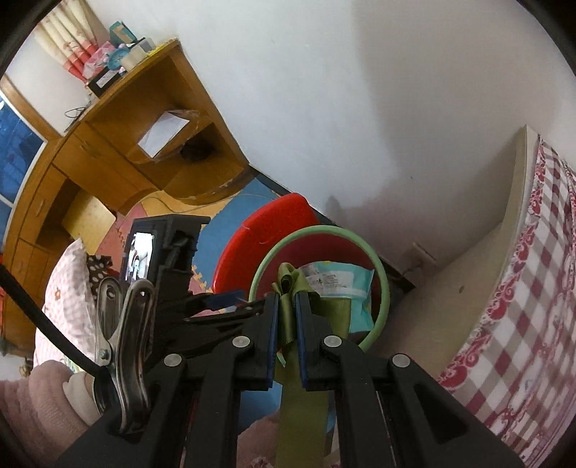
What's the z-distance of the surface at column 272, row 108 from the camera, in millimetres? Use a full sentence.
The surface at column 272, row 108 sits 464mm from the camera.
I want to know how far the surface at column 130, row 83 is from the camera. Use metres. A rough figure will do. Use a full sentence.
The distance between the lens and the surface at column 130, row 83 is 0.43m.
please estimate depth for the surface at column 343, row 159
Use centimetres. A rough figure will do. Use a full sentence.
Along the camera's viewing axis, the surface at column 343, row 159 is 44cm out.
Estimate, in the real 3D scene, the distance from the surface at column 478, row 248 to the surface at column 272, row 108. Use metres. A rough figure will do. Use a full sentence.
Between the surface at column 478, row 248 and the surface at column 272, row 108, the distance is 0.51m.
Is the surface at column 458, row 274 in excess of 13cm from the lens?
Yes.
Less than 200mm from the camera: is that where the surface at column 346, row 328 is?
Yes.
